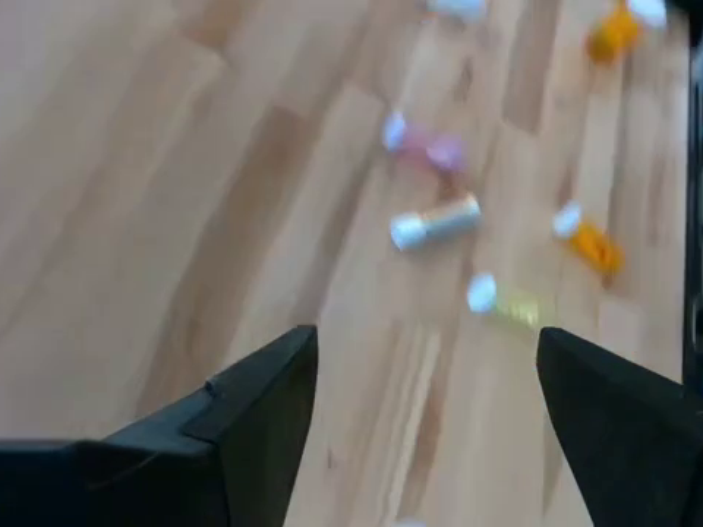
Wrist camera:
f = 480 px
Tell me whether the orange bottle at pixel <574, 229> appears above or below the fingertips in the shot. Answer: above
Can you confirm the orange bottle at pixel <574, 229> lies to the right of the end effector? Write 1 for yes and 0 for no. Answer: 1
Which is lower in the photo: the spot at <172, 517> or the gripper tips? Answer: the spot at <172, 517>
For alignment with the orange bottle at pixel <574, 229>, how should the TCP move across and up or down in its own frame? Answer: right by 14.0 cm, down by 5.0 cm
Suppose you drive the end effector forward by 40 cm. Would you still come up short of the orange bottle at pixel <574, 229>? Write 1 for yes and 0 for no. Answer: 0
